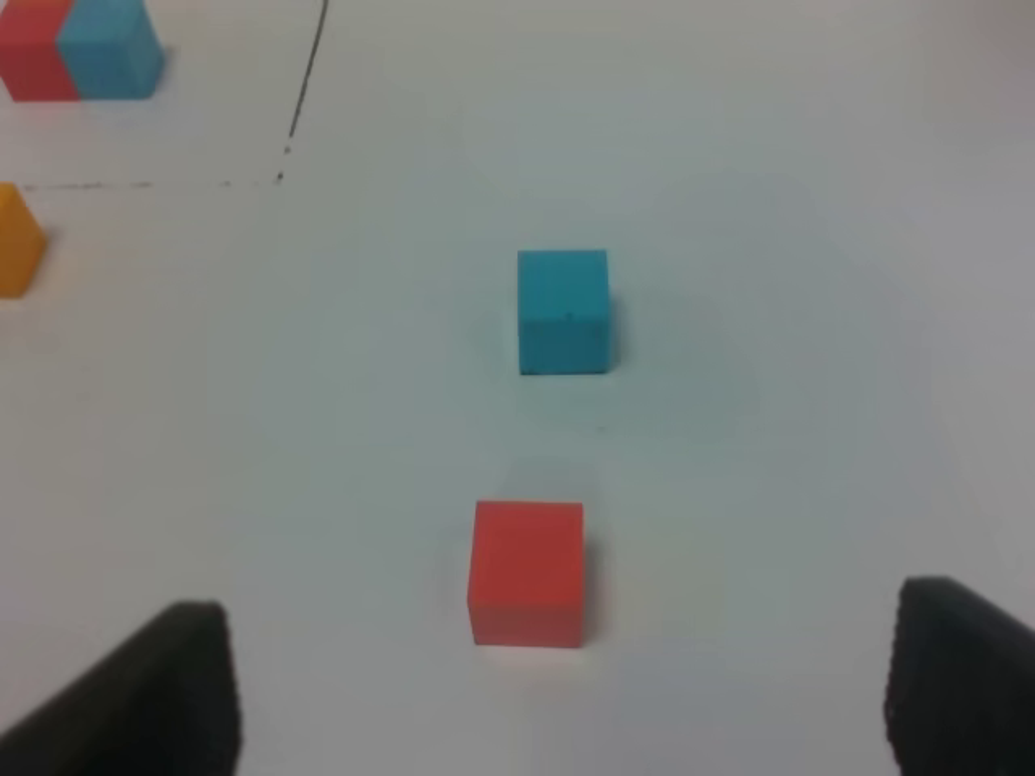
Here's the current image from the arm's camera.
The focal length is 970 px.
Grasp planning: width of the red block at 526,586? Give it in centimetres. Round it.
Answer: 4 centimetres
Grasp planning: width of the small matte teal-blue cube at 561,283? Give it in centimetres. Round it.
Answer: 4 centimetres
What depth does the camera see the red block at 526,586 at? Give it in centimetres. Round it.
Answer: 32 centimetres
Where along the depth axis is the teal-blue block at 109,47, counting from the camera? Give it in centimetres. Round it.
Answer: 52 centimetres
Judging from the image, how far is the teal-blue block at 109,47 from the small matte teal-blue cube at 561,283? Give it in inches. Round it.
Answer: 11 inches
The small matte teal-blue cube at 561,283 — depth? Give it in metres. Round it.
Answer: 0.40 metres
